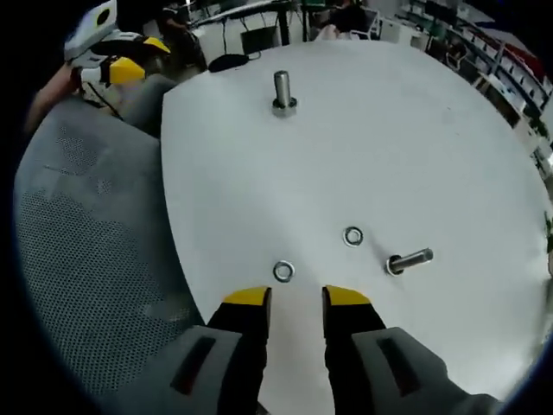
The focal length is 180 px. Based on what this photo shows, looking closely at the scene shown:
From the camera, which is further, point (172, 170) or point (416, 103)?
point (416, 103)

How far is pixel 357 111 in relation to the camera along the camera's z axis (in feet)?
0.784

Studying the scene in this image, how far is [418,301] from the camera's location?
0.423ft

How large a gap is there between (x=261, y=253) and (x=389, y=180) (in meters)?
0.161

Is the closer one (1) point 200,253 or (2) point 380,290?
(2) point 380,290

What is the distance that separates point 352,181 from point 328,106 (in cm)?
13.8

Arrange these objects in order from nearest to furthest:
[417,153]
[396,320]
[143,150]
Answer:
[396,320] < [417,153] < [143,150]

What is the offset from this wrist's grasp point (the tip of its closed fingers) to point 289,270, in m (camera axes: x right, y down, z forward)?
(-0.010, 0.001, 0.029)

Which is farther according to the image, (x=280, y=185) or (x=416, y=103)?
(x=416, y=103)

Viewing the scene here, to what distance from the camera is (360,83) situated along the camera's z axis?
11.03 inches

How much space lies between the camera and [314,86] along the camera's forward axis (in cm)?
27.7

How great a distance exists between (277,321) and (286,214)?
10.1 centimetres

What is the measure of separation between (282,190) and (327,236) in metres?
0.066

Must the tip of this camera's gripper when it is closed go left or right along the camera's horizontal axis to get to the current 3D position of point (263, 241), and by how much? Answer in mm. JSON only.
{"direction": "left", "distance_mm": 35}

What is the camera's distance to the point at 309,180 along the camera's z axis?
0.634 feet

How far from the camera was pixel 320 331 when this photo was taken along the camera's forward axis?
13.1 centimetres

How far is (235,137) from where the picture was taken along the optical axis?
0.231 meters

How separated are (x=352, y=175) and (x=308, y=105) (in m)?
0.140

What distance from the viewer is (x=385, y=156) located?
0.659ft

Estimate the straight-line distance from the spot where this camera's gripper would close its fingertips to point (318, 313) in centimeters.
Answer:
4.2

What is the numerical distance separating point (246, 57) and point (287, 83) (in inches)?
11.93

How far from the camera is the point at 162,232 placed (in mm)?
226

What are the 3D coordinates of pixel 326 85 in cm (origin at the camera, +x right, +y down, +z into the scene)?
(6.9, -22.3, 27.7)

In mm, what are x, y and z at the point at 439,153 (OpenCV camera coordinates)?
(230, -81, 199)

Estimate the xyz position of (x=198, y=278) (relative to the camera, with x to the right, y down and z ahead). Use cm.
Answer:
(-9.1, 7.3, 15.7)

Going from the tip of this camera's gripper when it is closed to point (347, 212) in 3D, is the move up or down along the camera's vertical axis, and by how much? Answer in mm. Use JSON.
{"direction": "up", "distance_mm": 50}

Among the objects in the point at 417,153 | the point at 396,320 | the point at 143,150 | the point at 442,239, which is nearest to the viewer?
the point at 396,320
